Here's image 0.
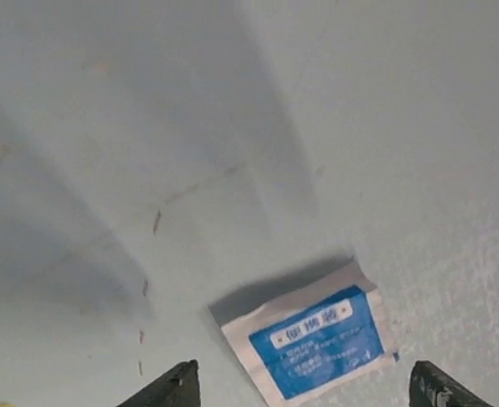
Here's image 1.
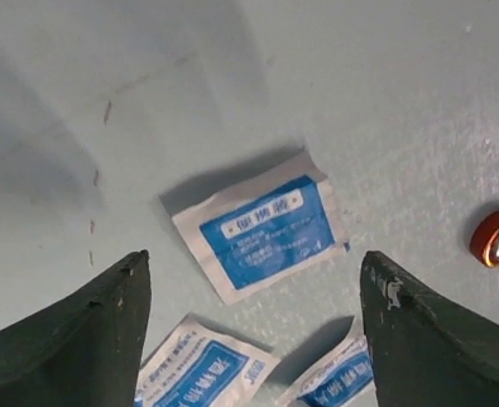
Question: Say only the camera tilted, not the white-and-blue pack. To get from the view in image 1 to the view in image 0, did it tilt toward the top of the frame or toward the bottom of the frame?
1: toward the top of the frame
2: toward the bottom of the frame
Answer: 1

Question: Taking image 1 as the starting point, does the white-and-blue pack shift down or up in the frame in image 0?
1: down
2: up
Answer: 1

